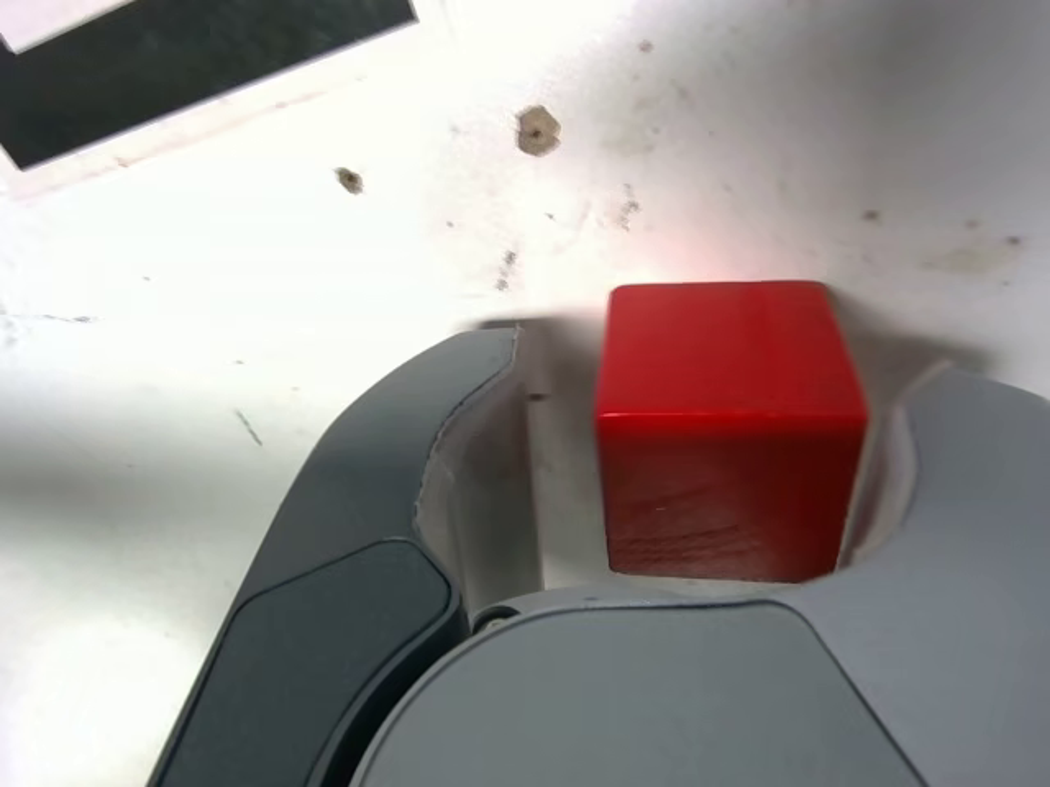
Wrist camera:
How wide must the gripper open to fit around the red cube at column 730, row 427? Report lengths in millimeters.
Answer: around 37 mm
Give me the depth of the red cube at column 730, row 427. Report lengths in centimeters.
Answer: around 9.2 cm
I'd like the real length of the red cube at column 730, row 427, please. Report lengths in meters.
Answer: around 0.054 m
